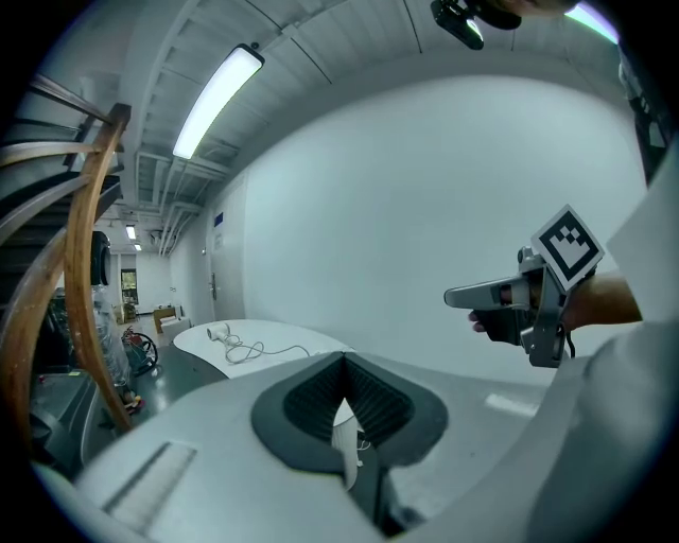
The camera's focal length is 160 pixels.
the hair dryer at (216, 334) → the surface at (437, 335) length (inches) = 40.9
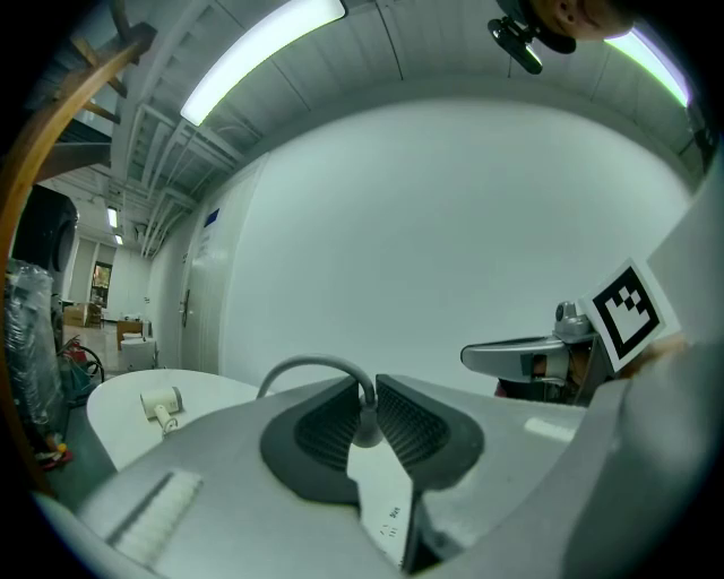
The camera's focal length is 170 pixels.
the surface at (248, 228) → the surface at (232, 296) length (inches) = 14.4
